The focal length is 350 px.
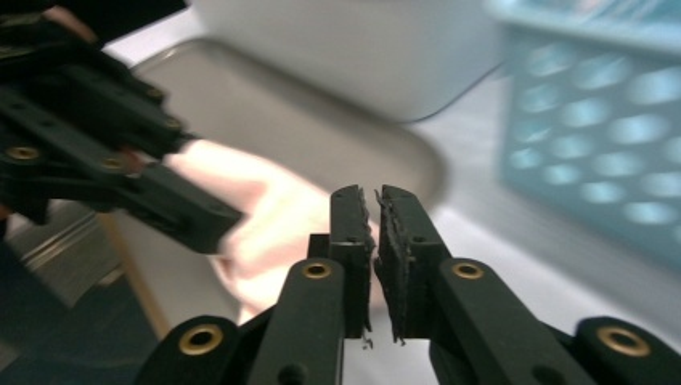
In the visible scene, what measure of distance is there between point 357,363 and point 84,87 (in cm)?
15.4

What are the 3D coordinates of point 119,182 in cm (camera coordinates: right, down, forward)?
(-7.1, -0.4, 11.2)

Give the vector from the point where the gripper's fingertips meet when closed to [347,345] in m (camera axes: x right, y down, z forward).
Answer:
(-0.006, 0.050, 0.020)

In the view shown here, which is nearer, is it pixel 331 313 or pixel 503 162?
pixel 331 313

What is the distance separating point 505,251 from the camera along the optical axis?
14.6 centimetres

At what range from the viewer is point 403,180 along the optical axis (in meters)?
0.181

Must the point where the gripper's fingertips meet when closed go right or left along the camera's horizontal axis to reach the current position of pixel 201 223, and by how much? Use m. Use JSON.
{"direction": "left", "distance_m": 0.052}

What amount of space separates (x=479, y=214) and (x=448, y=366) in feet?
0.353

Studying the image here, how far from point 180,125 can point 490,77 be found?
7.44 inches

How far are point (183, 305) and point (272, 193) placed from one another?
8.1cm

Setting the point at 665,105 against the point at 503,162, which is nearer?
the point at 665,105

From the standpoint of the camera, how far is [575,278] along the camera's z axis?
133 mm

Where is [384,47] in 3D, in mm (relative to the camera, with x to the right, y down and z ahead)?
(23, -73, 174)

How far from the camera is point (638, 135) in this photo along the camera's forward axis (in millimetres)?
107

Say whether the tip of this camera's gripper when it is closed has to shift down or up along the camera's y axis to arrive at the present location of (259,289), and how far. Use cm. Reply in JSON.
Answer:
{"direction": "down", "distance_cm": 2.1}

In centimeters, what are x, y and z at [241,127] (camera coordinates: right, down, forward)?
(-6.7, -4.5, 23.9)

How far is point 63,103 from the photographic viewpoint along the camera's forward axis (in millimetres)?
146

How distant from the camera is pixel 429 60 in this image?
177mm

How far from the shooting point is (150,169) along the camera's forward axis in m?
0.103

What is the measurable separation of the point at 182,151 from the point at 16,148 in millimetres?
48

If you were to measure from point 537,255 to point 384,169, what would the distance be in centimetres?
8.3

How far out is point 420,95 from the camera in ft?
0.635

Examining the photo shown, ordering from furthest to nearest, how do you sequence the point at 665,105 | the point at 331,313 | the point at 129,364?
the point at 129,364 > the point at 665,105 > the point at 331,313

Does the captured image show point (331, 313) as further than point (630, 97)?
No

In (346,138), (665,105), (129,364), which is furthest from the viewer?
(346,138)

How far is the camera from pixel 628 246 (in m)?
0.136

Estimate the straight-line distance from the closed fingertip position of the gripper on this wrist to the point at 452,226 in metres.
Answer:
0.063
